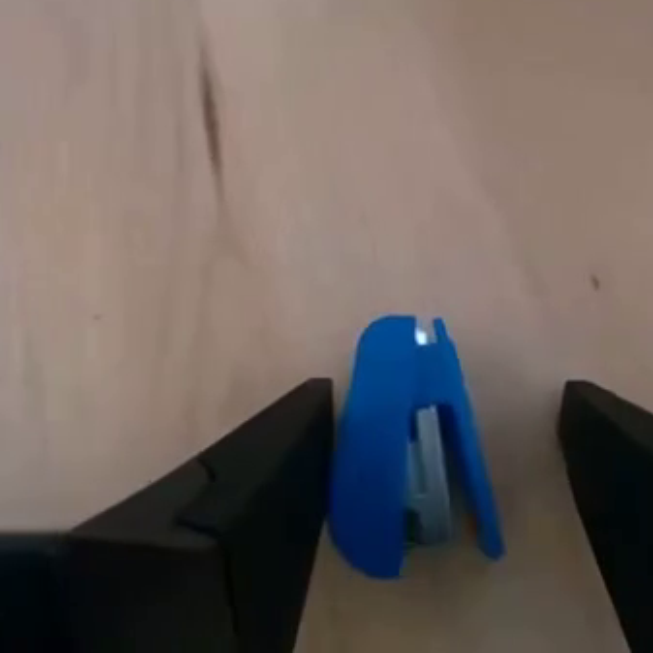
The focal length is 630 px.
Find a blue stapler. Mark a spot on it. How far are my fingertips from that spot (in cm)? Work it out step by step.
Where the fingertips would meet: at (458, 412), depth: about 10.9 cm
Blue stapler: at (409, 458), depth: about 10.1 cm
Ahead = object depth - fingertip depth = 10.1 - 10.9 = -0.8 cm
Right of the fingertips: about -0.9 cm
Down from the fingertips: about 0.6 cm
Straight-line distance = sqrt(ahead^2 + right^2 + down^2) = sqrt((-0.8)^2 + (-0.9)^2 + 0.6^2) = 1.3 cm
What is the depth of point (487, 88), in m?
0.127
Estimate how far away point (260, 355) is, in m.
0.116
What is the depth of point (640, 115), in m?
0.125
